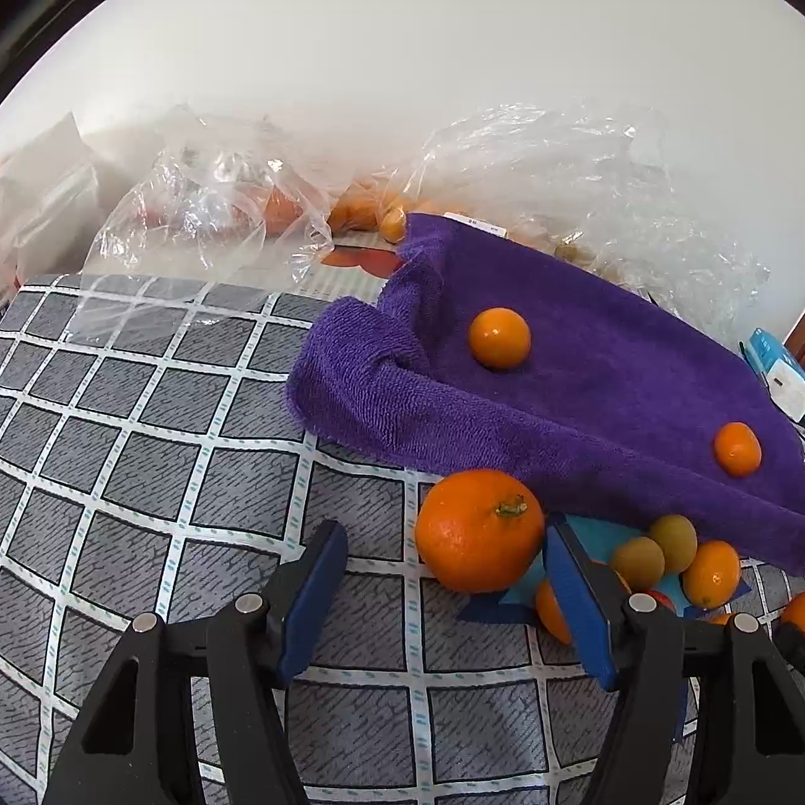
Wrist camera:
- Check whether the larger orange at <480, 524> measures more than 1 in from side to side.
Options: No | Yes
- Yes
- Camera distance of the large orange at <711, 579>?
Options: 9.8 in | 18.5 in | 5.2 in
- 5.2 in
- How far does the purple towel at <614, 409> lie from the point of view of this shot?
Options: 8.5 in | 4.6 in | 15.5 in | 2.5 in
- 8.5 in
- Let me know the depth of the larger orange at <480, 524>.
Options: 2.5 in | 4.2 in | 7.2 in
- 4.2 in
